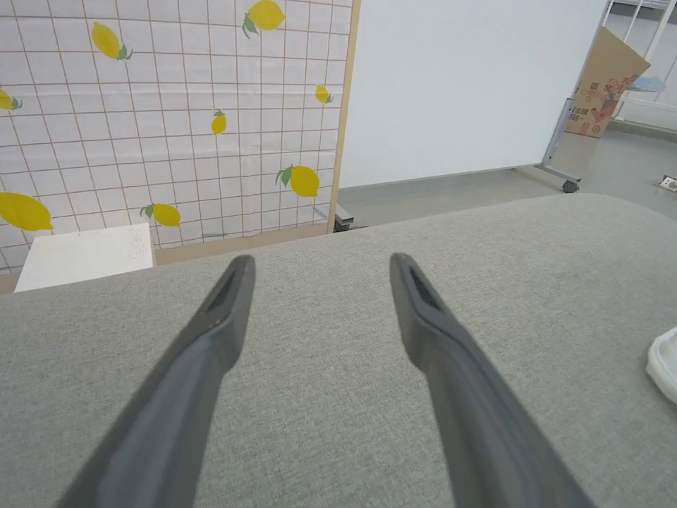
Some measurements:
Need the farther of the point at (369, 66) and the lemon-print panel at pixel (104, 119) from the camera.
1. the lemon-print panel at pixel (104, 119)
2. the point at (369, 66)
2
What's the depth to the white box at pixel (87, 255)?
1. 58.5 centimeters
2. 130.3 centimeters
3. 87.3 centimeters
1
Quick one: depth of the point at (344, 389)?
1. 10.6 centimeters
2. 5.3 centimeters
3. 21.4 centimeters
3
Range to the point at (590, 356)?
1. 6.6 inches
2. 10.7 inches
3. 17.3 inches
2
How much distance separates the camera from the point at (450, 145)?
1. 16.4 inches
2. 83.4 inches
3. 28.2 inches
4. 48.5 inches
4
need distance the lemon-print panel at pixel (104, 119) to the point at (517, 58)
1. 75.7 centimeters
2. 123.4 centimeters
2
